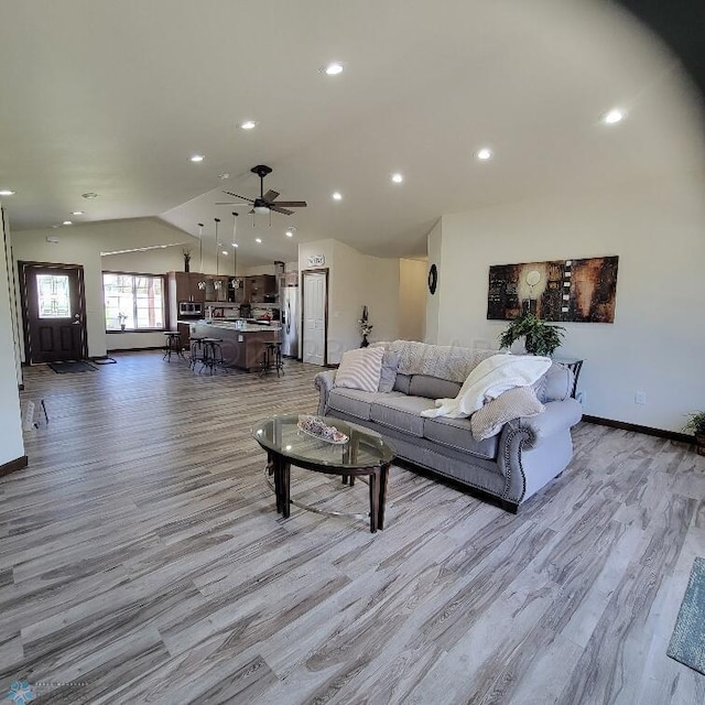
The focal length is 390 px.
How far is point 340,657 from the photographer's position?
1548mm

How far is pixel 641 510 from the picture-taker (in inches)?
105

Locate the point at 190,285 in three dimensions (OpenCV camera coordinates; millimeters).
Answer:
(-4595, -1885, 11039)

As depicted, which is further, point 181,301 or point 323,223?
point 181,301

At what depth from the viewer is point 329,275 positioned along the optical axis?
8.21 m

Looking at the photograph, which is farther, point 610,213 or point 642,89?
point 610,213

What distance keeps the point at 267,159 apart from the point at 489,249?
3156 millimetres

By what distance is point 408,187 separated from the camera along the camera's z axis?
211 inches

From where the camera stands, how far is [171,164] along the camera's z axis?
14.5ft

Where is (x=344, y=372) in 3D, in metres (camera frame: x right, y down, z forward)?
(-0.08, 0.21, 3.97)

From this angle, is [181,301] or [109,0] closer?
[109,0]

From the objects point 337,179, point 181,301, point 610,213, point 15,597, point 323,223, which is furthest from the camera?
point 181,301

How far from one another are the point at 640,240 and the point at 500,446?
3.18m

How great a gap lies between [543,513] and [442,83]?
3.47m

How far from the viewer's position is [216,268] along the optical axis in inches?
469

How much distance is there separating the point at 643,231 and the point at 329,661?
482cm

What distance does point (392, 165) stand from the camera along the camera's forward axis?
4.90 m

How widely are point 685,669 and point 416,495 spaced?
160cm

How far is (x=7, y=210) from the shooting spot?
566 centimetres

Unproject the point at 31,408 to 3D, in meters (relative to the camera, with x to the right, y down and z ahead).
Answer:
(-3.59, 0.62, 4.37)

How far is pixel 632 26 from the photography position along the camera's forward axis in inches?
91.8

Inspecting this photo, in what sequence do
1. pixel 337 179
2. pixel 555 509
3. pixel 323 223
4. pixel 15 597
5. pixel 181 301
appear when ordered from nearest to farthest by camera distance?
pixel 15 597, pixel 555 509, pixel 337 179, pixel 323 223, pixel 181 301

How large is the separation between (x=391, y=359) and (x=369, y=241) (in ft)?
14.8
